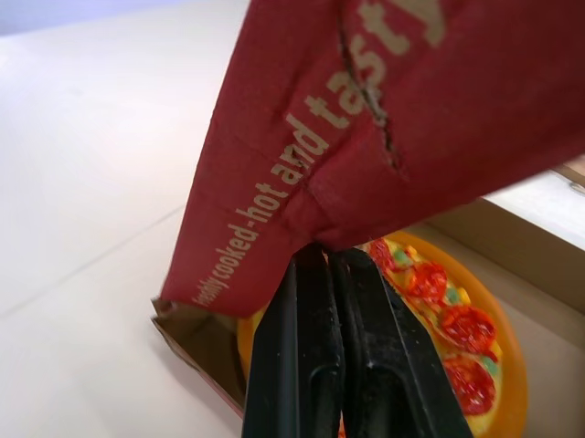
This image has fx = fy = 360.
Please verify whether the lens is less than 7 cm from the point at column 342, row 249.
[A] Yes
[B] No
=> [B]
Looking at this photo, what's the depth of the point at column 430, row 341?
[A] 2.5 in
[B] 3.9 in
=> [A]
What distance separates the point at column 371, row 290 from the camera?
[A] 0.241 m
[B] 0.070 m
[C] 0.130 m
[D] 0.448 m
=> [B]
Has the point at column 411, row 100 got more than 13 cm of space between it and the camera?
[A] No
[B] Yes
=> [A]
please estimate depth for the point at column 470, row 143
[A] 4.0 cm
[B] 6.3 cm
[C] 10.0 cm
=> [B]
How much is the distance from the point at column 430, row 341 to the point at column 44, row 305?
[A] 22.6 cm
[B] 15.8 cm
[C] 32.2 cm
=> [A]
